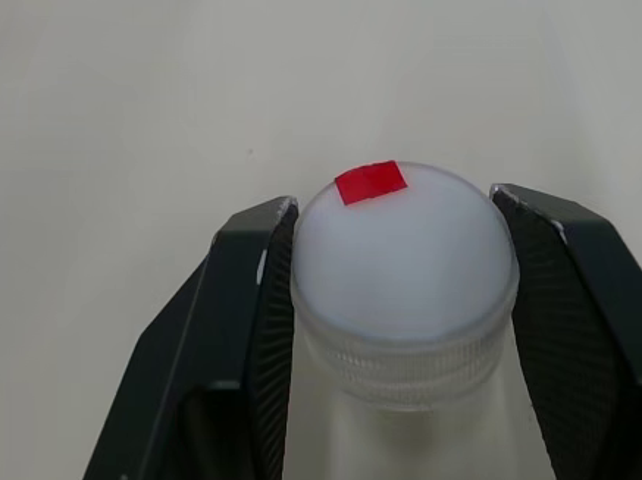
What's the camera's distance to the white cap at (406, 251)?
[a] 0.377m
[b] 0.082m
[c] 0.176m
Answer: b
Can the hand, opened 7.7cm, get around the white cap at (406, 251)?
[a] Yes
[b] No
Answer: a
